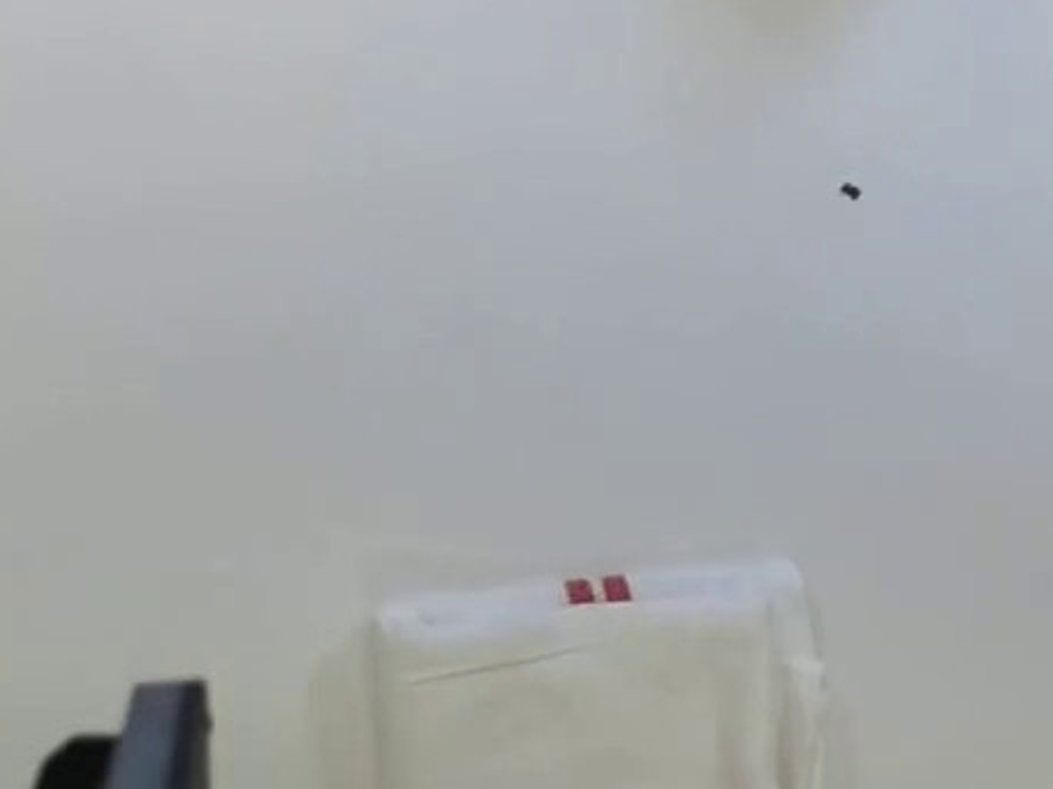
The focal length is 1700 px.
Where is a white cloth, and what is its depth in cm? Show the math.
Position in the image: (595, 729)
Edges: (379, 775), (819, 760)
Size in pixels = √((819 − 379)² + (775 − 760)²) = 440 px
True size ≈ 17.8 cm
Depth = focal length × true size / size in pixels = 1700 × 17.8 / 440 = 68.8 cm
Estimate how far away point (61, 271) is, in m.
0.65
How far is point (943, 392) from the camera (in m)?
0.66
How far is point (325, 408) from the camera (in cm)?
66.4
